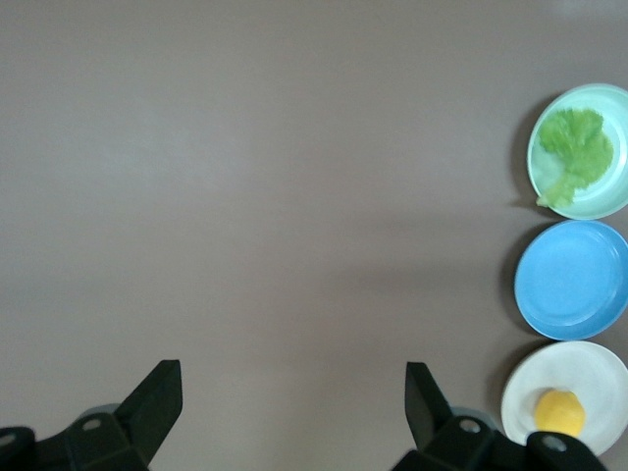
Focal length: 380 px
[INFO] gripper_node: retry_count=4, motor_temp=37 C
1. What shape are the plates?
Round
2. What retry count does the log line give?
4
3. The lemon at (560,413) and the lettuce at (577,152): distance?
41.3 centimetres
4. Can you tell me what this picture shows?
A robot gripper's two black fingers reach in over a plain greyish surface, with three plates lined up on the right, one holding a lettuce leaf, one empty and one holding a lemon.
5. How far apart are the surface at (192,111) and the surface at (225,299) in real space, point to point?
28.6 centimetres
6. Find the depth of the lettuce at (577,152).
57.1 centimetres
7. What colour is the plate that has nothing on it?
Blue
